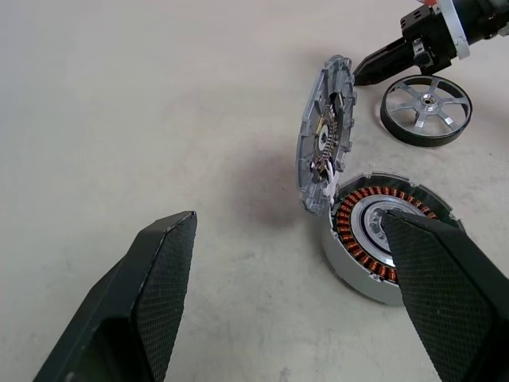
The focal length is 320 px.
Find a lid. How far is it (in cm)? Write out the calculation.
Pixel: (324, 143)
Endpoints: (311, 212), (341, 56)
Apparent span = √((341 - 311)² + (212 - 56)²) = 159 px
Real span ≈ 7.6 cm
Distance from the camera = focal length × real span / apparent span = 320 × 7.6 / 159 = 15.3 cm
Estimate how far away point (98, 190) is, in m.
0.216
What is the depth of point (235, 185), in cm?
22.8
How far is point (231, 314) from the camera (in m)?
0.172
